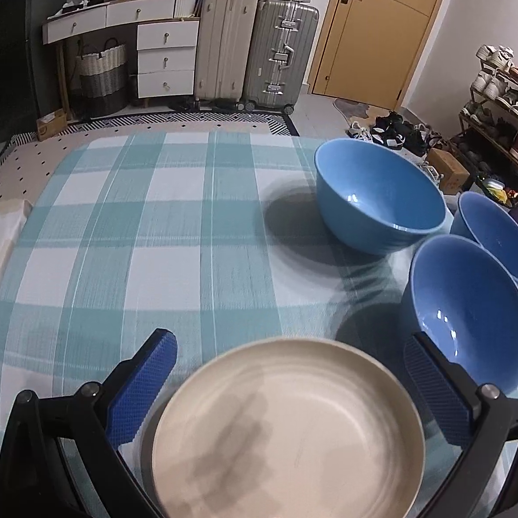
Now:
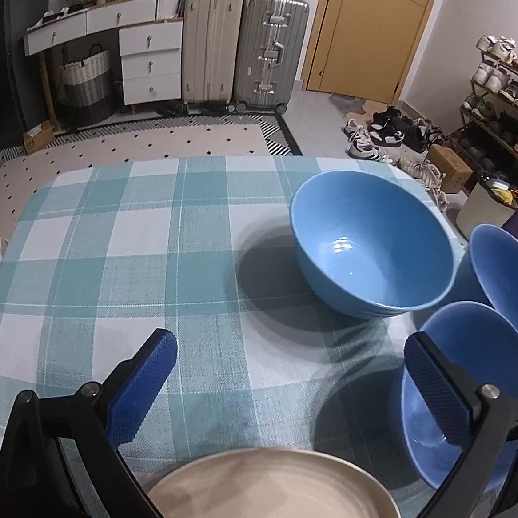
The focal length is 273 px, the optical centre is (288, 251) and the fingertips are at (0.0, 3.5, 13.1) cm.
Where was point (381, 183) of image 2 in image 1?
[385, 151]
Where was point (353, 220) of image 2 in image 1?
[364, 180]
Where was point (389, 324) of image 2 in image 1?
[393, 265]
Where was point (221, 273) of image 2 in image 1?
[250, 216]
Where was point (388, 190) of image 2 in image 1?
[392, 160]
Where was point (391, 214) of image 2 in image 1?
[394, 179]
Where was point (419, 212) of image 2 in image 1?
[418, 179]
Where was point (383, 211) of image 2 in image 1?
[388, 176]
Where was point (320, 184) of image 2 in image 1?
[339, 146]
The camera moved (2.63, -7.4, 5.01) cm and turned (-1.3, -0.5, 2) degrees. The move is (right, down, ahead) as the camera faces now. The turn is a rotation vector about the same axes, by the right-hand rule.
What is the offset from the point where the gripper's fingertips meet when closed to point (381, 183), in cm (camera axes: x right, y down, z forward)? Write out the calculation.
Same point in image 1: (385, 151)
Lens distortion: too large to triangulate
Depth ~ 29.3 cm
Right of the camera ~ 10.6 cm
Down from the camera ~ -7.8 cm
Offset = (right, down, depth) - fingertips = (10.6, -7.8, 29.3) - (0.0, 3.5, 13.1) = (10.6, -11.3, 16.2) cm
Between the fingers? no
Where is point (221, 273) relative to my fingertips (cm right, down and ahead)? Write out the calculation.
Same point in image 1: (250, 216)
Lens distortion: small
With the camera's turn undone = (250, 216) rotated by (1.3, 0.5, -2) degrees = (251, 211)
Disparity in y = 211 - 273 = -62 px
Pixels from centre = 211 - 251 = -40 px
Depth = (focal length * move down - pixels from centre * move ahead) / disparity = (273 * (-7.4) - (-40) * 5.01) / (-62) = (-2020.2 - (-200.4)) / (-62) = -1819.8 / (-62) = 29.4 cm
Right of the camera ~ -7.5 cm
Down from the camera ~ 2.4 cm
Offset = (right, down, depth) - fingertips = (-7.5, 2.4, 29.4) - (0.0, 3.5, 13.1) = (-7.5, -1.1, 16.3) cm
Between the fingers? no
